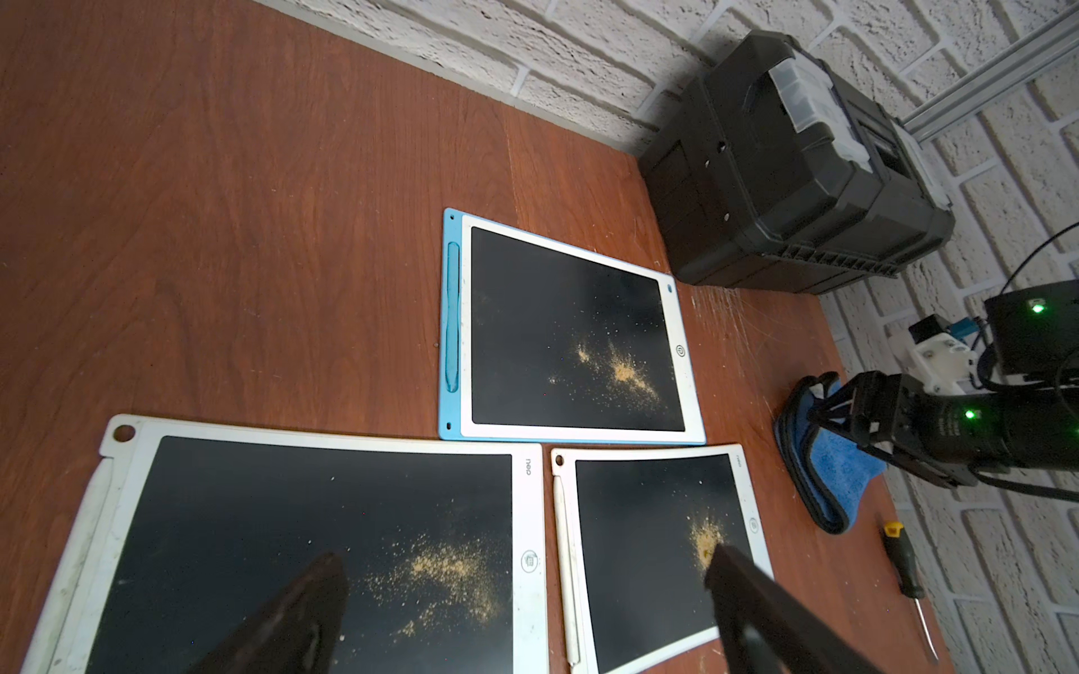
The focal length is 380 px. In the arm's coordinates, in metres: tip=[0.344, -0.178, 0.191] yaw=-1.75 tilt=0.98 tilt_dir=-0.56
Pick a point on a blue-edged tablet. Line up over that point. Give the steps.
Blue-edged tablet: at (573, 333)
Where the gripper would land: (397, 540)
Error right in the picture ≈ 0.137 m
Error up in the picture ≈ 0.161 m
Picture right, in the arm's axes = (cos(yaw), sin(yaw)) = (cos(-1.75), sin(-1.75)) = (-0.178, -0.984)
Picture up, in the arm's axes = (-sin(yaw), cos(yaw)) = (0.984, -0.178)
Move = error right * picture right + error up * picture up = 0.137 * (-0.178, -0.984) + 0.161 * (0.984, -0.178) = (0.134, -0.163) m
Target = tip + move = (0.344, -0.178) + (0.134, -0.163) = (0.478, -0.341) m
Distance to move = sqrt(0.134^2 + (-0.163)^2) = 0.211 m
Lined up already (within 0.02 m)? 0.211 >= 0.02, so no
